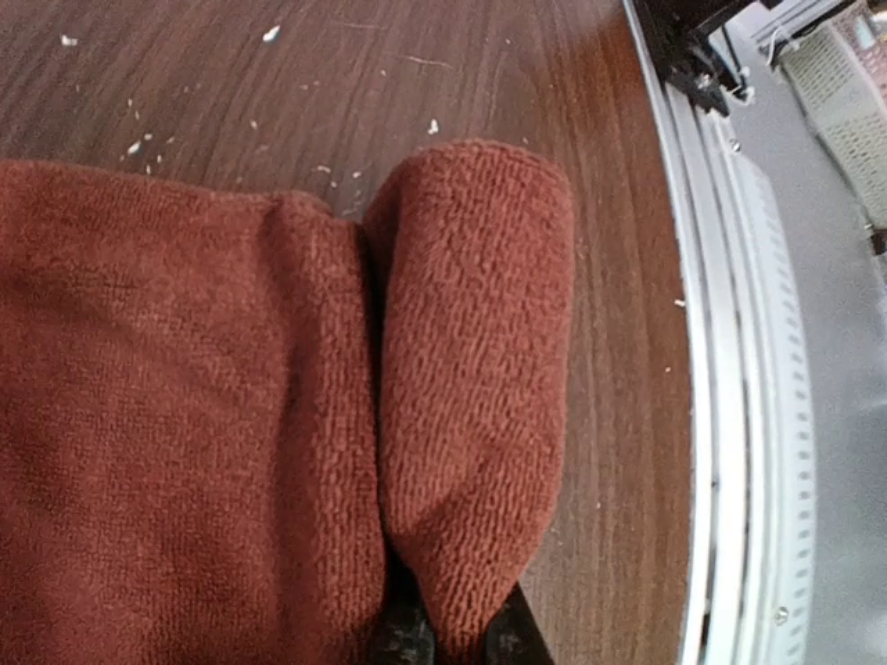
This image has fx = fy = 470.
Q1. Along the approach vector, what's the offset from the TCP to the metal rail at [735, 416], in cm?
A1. 9.0 centimeters

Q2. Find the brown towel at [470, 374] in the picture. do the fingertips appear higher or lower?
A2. lower

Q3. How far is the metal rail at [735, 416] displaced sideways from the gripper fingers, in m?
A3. 0.122 meters right

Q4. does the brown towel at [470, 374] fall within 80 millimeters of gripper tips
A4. yes

